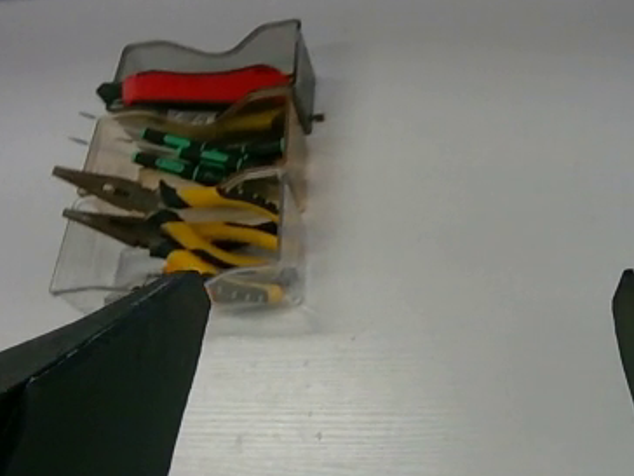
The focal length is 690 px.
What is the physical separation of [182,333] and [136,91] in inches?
18.13

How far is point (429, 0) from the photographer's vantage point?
0.645m

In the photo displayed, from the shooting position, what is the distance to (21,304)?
566mm

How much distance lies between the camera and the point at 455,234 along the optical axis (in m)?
0.496

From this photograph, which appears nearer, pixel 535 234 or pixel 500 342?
pixel 500 342

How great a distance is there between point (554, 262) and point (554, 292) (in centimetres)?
2.3

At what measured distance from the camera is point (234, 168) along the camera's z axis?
0.544 metres

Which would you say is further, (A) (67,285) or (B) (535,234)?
(A) (67,285)

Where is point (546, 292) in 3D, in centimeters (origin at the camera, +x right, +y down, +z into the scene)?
(15.5, 3.7, 45.2)

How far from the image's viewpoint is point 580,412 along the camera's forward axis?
0.404m

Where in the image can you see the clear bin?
[89,272]

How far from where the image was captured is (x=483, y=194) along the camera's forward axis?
0.508m

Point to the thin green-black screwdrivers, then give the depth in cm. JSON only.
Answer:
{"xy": [194, 154], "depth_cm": 55.0}

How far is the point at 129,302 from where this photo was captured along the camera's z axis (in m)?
0.126

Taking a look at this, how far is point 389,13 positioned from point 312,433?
403 millimetres

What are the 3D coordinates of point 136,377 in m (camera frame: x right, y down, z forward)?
(-0.030, 0.023, 0.121)

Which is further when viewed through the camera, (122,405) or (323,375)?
(323,375)

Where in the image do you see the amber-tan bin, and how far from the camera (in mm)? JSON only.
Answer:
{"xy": [290, 168], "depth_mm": 509}

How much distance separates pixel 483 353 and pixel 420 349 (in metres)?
0.041

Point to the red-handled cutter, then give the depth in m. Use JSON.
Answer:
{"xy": [202, 86], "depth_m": 0.578}

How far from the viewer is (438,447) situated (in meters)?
0.418
